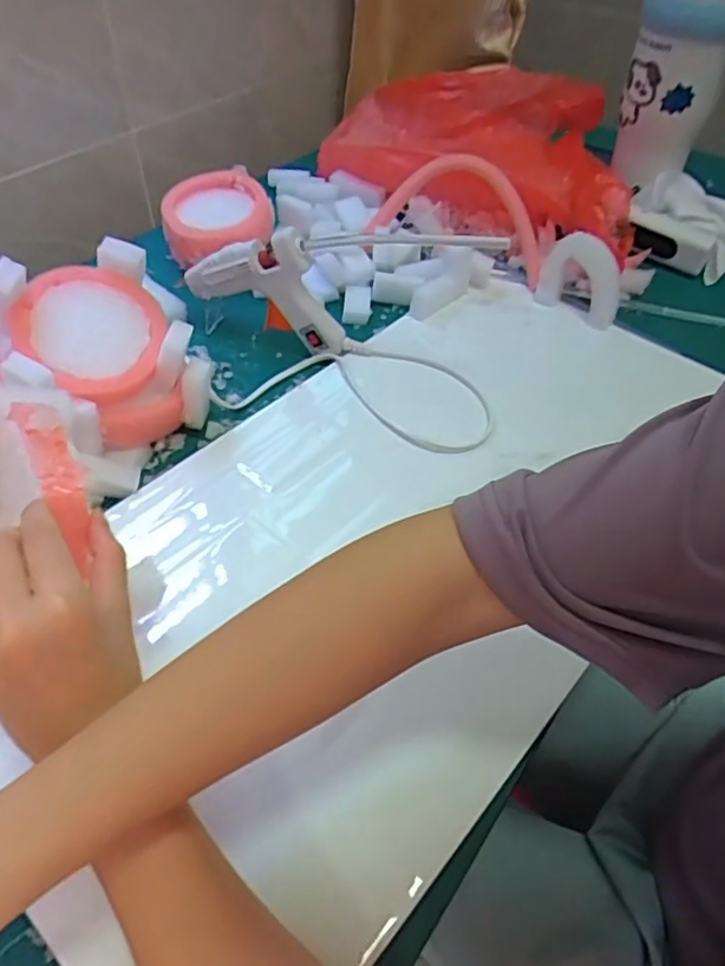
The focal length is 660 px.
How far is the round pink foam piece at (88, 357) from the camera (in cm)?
47.8
